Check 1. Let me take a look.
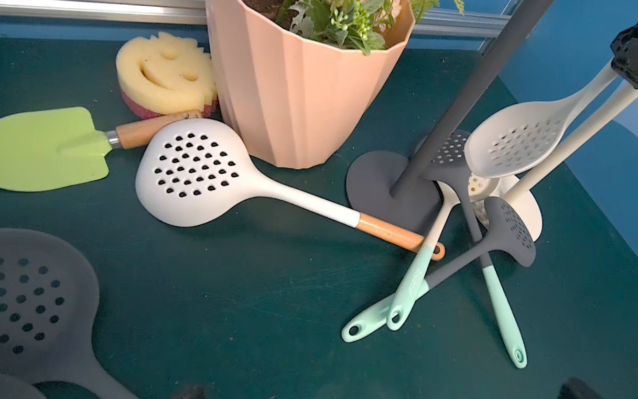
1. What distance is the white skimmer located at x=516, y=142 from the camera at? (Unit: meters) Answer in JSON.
{"estimate_m": 0.346}
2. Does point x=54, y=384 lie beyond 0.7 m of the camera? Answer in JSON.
{"estimate": false}
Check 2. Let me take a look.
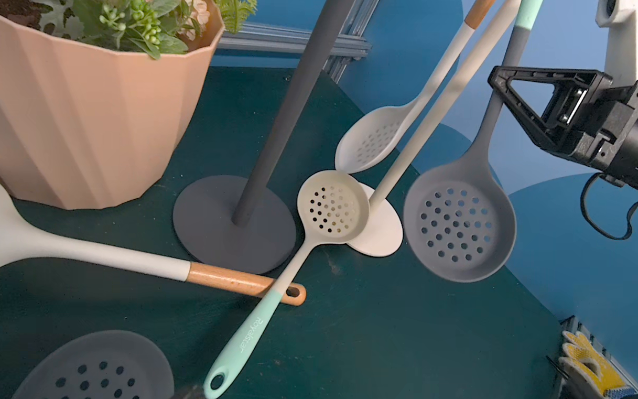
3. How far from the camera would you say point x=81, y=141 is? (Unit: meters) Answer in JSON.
{"estimate_m": 0.299}
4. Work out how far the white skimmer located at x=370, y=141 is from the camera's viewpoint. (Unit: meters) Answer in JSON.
{"estimate_m": 0.422}
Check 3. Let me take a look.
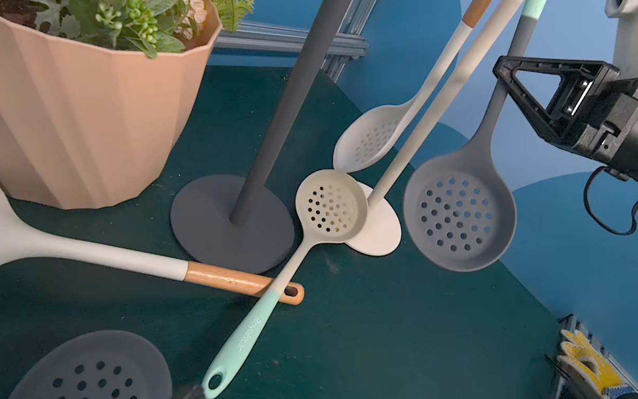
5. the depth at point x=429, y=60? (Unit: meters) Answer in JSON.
{"estimate_m": 0.667}
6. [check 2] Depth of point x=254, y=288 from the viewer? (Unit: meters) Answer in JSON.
{"estimate_m": 0.365}
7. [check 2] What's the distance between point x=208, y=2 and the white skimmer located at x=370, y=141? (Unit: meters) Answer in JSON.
{"estimate_m": 0.209}
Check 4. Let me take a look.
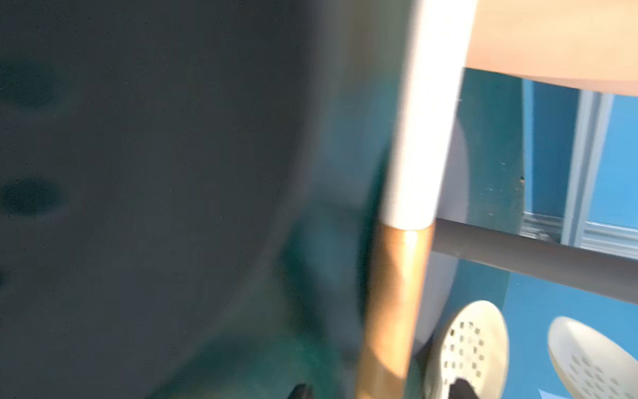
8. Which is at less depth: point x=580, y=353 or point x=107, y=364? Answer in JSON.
{"estimate": "point x=107, y=364"}
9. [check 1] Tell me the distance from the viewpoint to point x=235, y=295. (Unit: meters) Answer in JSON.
{"estimate_m": 0.345}
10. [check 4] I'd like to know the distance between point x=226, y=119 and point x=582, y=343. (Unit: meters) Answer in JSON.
{"estimate_m": 0.306}
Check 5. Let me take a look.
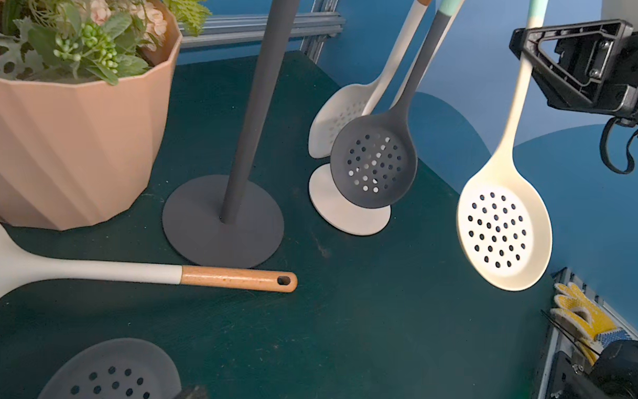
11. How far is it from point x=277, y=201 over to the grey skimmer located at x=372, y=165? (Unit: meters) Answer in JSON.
{"estimate_m": 0.152}
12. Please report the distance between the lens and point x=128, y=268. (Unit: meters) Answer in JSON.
{"estimate_m": 0.346}
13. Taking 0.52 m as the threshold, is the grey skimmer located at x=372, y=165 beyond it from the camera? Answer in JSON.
{"estimate": false}
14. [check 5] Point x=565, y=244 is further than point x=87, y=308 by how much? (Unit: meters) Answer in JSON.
{"estimate_m": 0.266}
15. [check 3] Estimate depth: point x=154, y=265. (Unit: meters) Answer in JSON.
{"estimate_m": 0.325}
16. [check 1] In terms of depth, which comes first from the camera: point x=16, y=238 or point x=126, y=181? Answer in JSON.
{"estimate": "point x=16, y=238"}
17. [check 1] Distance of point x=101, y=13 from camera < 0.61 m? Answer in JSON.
{"estimate": true}
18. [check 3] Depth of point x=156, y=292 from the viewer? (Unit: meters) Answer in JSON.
{"estimate_m": 0.353}
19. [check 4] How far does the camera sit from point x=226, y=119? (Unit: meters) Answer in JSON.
{"estimate_m": 0.082}
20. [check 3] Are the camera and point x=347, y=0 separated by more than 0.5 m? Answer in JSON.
{"estimate": false}
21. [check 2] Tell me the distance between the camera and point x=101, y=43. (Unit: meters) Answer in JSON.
{"estimate_m": 0.285}
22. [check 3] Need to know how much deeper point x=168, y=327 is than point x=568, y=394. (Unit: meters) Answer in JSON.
{"estimate_m": 0.262}
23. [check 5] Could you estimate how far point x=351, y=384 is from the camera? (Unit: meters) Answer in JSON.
{"estimate_m": 0.386}
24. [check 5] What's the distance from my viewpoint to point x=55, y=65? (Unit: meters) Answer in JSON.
{"estimate_m": 0.293}
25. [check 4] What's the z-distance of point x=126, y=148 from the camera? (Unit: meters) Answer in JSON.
{"estimate_m": 0.068}
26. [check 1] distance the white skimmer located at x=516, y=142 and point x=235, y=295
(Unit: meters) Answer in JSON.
{"estimate_m": 0.317}
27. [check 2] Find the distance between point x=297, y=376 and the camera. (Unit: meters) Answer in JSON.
{"estimate_m": 0.354}
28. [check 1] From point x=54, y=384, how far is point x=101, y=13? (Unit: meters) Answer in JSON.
{"estimate_m": 0.308}
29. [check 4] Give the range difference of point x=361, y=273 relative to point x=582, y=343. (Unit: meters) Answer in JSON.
{"estimate_m": -0.105}
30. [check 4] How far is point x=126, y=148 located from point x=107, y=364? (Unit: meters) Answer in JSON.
{"estimate_m": 0.037}
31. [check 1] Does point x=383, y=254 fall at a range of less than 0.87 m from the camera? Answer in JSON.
{"estimate": true}
